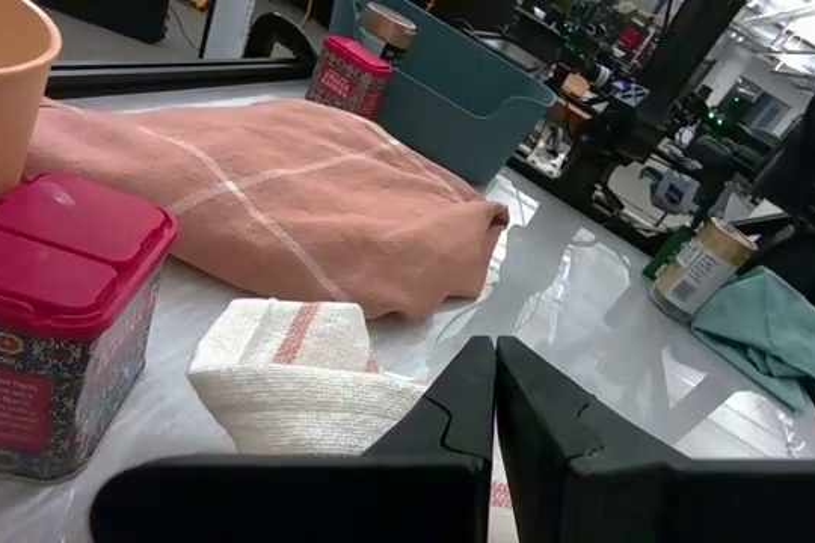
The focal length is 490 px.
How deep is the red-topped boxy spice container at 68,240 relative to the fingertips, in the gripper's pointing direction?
About 4.2 centimetres along the axis.

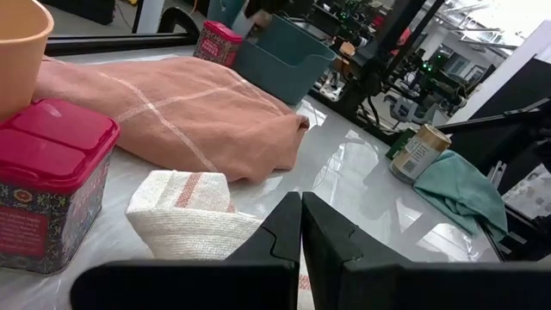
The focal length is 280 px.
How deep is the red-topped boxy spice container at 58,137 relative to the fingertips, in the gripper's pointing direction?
About 4.2 centimetres along the axis.

